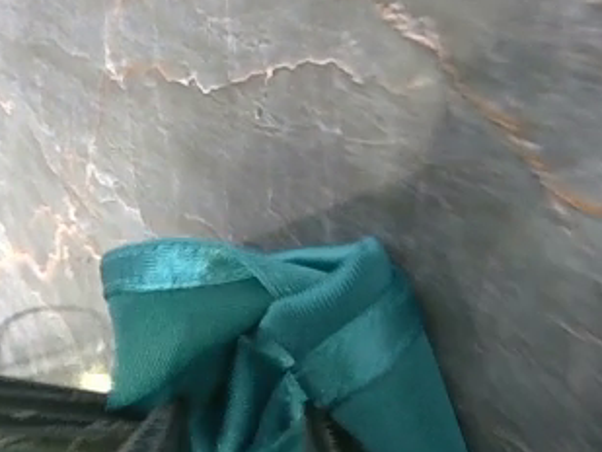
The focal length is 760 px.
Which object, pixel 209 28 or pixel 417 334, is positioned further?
pixel 209 28

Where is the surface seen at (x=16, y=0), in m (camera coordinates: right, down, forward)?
(-0.091, -0.072, 0.247)

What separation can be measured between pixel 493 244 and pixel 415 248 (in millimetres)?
16

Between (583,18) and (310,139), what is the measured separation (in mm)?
57

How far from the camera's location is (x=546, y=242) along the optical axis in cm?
10.8

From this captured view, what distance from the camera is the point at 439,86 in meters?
0.12

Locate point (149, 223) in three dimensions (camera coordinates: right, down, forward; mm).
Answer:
(-41, -1, 204)

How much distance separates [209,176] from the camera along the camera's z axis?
175mm

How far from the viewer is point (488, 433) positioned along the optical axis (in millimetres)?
123

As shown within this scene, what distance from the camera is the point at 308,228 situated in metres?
0.15

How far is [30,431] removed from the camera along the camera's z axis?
0.13m

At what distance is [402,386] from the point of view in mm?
124

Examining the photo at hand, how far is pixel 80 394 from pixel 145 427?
2.7 cm

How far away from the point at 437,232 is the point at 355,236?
2.0 centimetres

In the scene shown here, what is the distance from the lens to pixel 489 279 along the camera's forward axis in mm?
117

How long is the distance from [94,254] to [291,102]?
0.386ft

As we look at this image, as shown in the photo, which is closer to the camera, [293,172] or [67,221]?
[293,172]

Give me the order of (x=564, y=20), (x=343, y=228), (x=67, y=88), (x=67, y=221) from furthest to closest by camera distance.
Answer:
1. (x=67, y=221)
2. (x=67, y=88)
3. (x=343, y=228)
4. (x=564, y=20)

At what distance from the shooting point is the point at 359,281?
12.3 centimetres

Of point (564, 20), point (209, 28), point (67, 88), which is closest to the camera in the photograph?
point (564, 20)

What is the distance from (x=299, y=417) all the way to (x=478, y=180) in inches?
1.98

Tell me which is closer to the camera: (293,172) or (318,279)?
(318,279)

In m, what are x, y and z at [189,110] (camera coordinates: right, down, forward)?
(-0.025, -0.026, 0.176)
